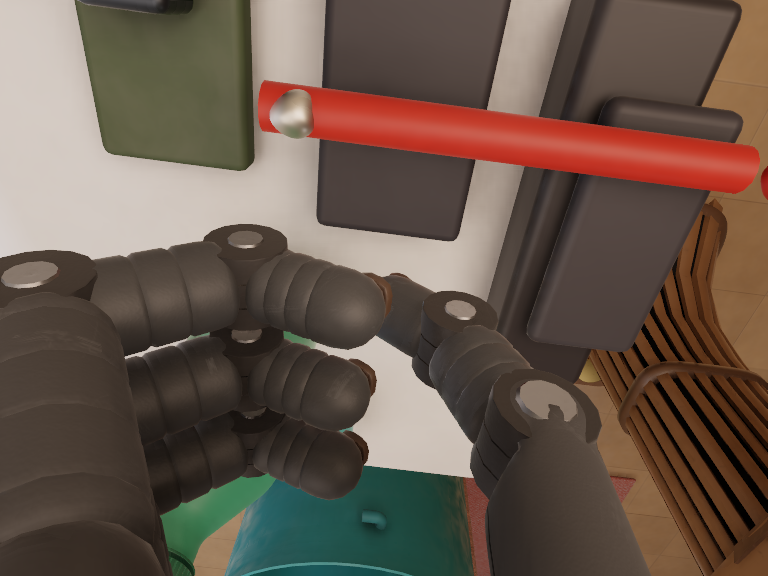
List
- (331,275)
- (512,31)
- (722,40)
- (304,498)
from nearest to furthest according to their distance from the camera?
(331,275) < (722,40) < (512,31) < (304,498)

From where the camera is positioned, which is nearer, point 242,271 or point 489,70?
point 242,271

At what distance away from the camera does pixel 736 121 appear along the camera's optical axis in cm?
29.5

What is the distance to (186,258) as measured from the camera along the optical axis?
0.265ft

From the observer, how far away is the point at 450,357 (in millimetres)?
106

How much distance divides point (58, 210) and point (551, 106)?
1.469 feet

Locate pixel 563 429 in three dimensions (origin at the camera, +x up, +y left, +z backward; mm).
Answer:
(-26, -33, -83)

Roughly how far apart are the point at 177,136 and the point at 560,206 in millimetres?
304

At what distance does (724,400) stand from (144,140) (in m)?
0.990

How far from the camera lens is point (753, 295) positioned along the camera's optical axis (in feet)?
4.996

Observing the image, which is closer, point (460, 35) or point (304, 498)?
point (460, 35)

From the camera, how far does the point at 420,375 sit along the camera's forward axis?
12.1 cm

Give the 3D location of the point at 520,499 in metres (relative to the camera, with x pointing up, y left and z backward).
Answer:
(-0.034, -0.022, -0.074)

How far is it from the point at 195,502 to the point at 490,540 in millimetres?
227

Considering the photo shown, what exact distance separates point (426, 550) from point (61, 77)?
38.87 inches

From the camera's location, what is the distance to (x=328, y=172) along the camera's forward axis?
0.354m

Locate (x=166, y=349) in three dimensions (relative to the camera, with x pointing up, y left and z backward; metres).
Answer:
(-0.013, 0.045, -0.095)

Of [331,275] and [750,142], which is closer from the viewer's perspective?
[331,275]

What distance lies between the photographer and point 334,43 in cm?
30.9

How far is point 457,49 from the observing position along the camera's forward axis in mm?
307

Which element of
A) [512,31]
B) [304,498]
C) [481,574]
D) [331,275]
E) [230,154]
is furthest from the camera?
[481,574]

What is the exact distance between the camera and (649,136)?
0.906 ft

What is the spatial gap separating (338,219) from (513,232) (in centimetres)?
15.3
